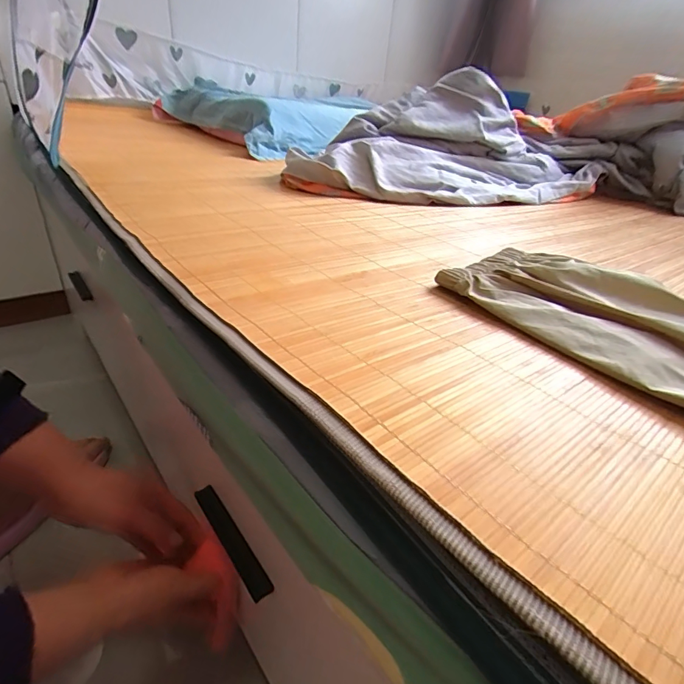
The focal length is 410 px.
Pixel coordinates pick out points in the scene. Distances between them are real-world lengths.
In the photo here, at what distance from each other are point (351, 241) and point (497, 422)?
232 mm

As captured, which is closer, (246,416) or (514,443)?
(246,416)

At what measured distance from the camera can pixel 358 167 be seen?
602 mm

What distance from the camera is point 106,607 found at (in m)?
0.329

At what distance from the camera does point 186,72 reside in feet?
3.577

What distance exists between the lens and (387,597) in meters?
0.156

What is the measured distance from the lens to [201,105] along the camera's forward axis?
1013mm

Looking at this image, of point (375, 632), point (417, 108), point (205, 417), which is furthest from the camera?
point (417, 108)

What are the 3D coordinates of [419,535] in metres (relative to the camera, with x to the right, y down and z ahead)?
(0.029, 0.073, 0.154)

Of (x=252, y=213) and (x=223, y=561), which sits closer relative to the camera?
(x=223, y=561)

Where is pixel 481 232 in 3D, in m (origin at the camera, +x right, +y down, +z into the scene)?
(0.174, -0.137, 0.511)

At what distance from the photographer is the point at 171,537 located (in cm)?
40.3

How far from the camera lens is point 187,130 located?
1.018 metres

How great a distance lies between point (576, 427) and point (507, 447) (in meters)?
0.043

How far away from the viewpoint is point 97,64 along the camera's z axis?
0.974 m

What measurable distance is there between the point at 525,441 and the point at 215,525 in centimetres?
26.9

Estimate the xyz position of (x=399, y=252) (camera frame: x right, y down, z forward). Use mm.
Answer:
(57, -88, 405)

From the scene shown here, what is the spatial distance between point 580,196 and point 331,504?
0.814 m

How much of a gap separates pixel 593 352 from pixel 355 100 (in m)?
1.329

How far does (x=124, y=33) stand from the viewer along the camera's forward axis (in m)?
0.978

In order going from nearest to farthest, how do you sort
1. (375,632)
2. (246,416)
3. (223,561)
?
(375,632) < (246,416) < (223,561)

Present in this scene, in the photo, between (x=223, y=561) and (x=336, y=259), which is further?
(x=223, y=561)

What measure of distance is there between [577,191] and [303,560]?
0.820 meters
